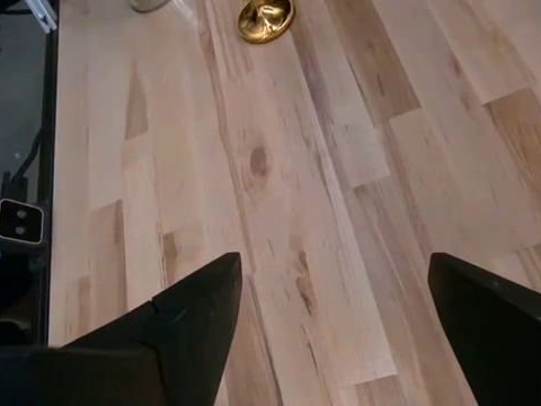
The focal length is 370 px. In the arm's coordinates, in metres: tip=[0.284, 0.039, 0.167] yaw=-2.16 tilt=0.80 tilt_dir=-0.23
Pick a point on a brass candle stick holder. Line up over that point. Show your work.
Brass candle stick holder: pixel (259, 29)
Going straight down, the gripper lands at: (408, 315)
Error right in the picture ≈ -0.126 m
Error up in the picture ≈ 0.300 m
Picture right, in the arm's axes = (cos(yaw), sin(yaw)) = (cos(-2.16), sin(-2.16)) = (-0.556, -0.831)
Picture up, in the arm's axes = (-sin(yaw), cos(yaw)) = (0.831, -0.556)
Move = error right * picture right + error up * picture up = -0.126 * (-0.556, -0.831) + 0.300 * (0.831, -0.556) = (0.319, -0.062) m
New position = tip + move = (0.284, 0.039) + (0.319, -0.062) = (0.603, -0.023) m
Distance to move = sqrt(0.319^2 + (-0.062)^2) = 0.325 m
Already lined up (within 0.02 m)? 0.325 >= 0.02, so no
